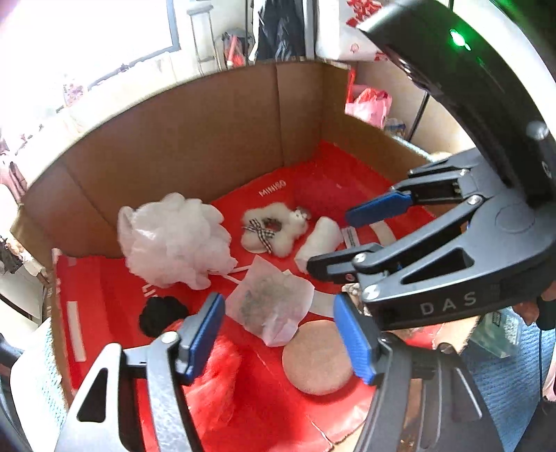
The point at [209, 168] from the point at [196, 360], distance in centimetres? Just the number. 18.3
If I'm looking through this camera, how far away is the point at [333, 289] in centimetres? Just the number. 16.9
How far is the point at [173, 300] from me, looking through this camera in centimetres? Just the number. 14.7
